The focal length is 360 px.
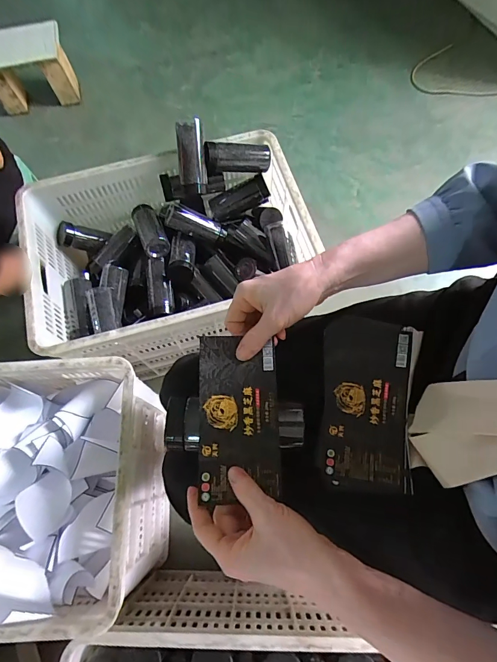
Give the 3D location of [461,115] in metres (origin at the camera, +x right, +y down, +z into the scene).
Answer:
(0.799, -0.811, 1.362)

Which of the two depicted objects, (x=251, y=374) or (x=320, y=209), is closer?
(x=251, y=374)

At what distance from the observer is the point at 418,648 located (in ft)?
0.886

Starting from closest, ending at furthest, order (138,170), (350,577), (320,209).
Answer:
1. (350,577)
2. (138,170)
3. (320,209)

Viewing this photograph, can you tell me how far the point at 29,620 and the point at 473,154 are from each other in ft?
5.535

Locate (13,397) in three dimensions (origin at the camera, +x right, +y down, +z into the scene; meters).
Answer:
(-0.471, 0.134, 0.727)

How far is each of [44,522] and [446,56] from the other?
2.050 m

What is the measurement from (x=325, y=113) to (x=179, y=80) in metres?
0.566

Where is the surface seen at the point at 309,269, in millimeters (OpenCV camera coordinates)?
(64, -64, 375)

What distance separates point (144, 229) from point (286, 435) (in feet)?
2.283

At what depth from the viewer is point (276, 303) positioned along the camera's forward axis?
14.65 inches

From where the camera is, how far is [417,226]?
37.8 cm

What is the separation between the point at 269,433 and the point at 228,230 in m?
0.702

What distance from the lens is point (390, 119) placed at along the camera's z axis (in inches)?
52.11

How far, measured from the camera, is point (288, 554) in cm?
29.7

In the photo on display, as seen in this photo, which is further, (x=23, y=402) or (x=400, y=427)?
(x=23, y=402)

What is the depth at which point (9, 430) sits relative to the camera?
688 mm

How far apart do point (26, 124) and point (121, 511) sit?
145.3cm

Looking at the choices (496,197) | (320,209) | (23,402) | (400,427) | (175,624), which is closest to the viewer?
(496,197)

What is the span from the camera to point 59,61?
48.05 inches

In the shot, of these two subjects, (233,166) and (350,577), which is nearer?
(350,577)

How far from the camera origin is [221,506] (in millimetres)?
363

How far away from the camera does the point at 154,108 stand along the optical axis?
1.382 meters
